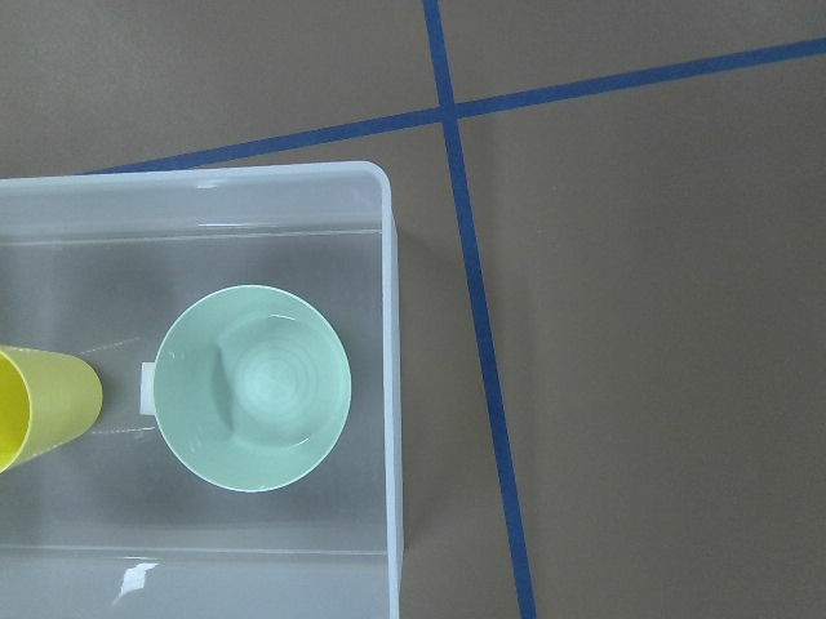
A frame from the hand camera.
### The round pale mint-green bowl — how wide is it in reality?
~11.7 cm

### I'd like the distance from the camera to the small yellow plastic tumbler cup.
~34.8 cm

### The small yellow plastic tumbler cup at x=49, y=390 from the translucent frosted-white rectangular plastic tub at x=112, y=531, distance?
~11.4 cm

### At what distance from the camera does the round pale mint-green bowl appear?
~39.5 cm

